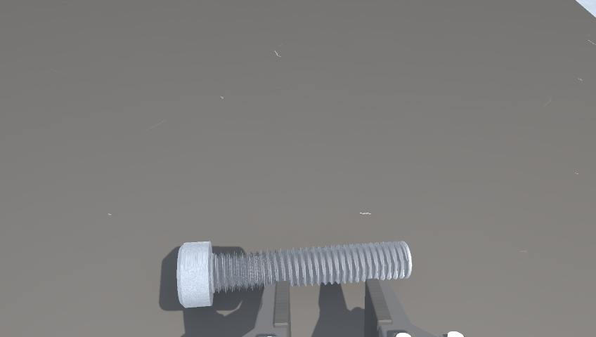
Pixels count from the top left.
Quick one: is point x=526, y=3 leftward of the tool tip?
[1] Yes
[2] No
2
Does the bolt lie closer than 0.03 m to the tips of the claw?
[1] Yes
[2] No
2
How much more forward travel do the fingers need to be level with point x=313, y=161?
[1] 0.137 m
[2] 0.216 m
1
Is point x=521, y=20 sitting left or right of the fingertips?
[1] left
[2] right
2
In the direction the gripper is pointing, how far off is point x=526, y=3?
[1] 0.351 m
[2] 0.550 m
1
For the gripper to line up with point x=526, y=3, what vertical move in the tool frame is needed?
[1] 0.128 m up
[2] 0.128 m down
1
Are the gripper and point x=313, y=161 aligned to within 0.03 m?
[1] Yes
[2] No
1
